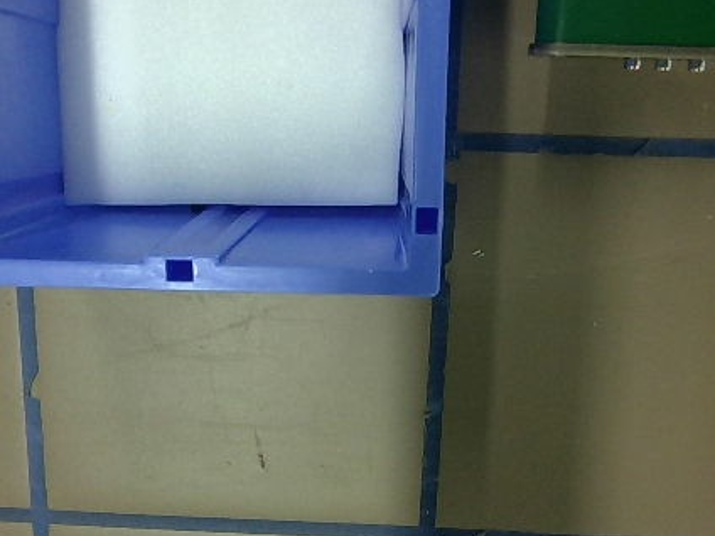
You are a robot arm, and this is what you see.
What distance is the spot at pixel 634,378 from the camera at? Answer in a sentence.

Measured from the camera, the spot at pixel 634,378 is 45.0 cm away.

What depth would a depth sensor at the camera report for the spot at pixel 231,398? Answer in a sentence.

In this image, the depth of the spot at pixel 231,398 is roughly 46.5 cm.

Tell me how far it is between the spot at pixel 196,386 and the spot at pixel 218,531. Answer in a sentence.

The segment joining the spot at pixel 196,386 and the spot at pixel 218,531 has a length of 9.7 cm.

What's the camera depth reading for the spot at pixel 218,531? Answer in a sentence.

The spot at pixel 218,531 is at a depth of 48.5 cm.

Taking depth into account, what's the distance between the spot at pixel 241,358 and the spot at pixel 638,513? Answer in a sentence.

As the crow flies, the spot at pixel 241,358 to the spot at pixel 638,513 is 25.7 cm.

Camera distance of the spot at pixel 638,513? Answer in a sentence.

As far as I can tell, the spot at pixel 638,513 is 46.9 cm from the camera.

